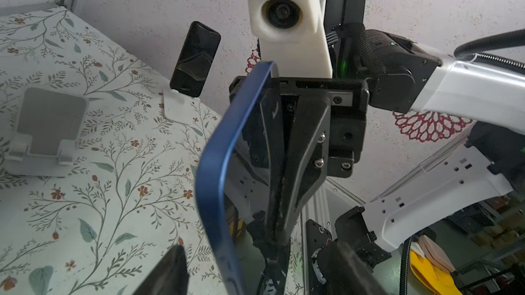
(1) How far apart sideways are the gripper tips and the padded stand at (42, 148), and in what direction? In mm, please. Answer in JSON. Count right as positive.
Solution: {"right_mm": -281}
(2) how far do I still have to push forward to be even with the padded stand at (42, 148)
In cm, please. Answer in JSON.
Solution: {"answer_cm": 21.5}
